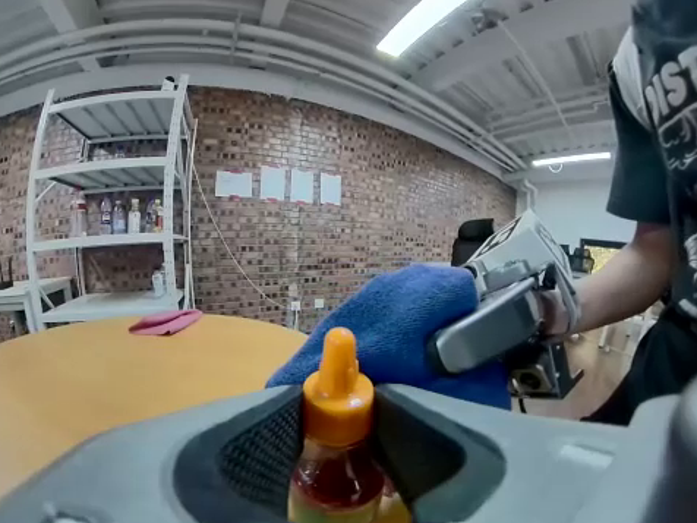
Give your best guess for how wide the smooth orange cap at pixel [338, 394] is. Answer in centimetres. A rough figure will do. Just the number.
3
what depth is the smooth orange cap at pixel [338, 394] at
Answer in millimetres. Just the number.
86
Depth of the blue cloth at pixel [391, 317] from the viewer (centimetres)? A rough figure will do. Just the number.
11
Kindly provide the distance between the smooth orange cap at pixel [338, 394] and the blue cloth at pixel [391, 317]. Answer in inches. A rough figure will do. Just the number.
2
